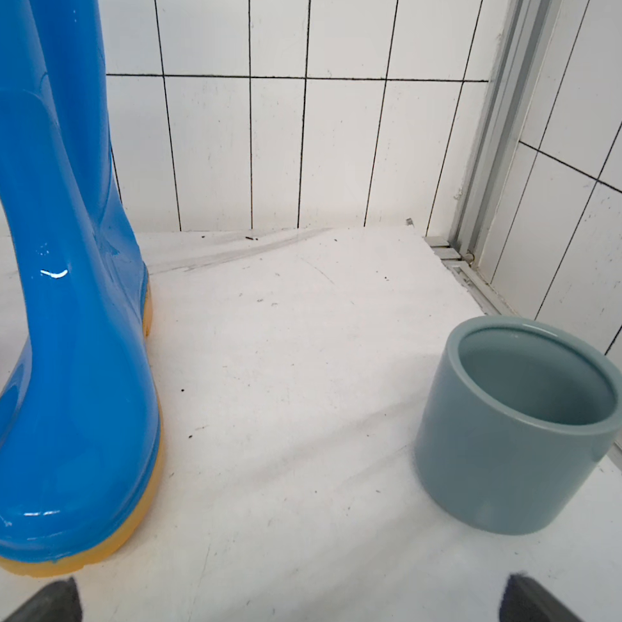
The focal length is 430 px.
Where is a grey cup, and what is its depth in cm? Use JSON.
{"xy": [532, 425], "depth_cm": 16.8}
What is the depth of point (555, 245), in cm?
39.4
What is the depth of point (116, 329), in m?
0.211
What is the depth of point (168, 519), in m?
0.213
